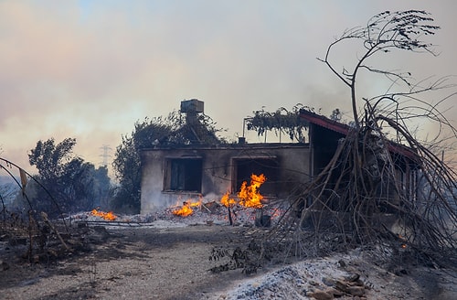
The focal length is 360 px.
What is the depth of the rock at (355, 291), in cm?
552.3
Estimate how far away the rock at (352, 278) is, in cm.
588.1
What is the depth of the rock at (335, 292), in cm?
535.9
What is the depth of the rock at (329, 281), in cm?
577.3
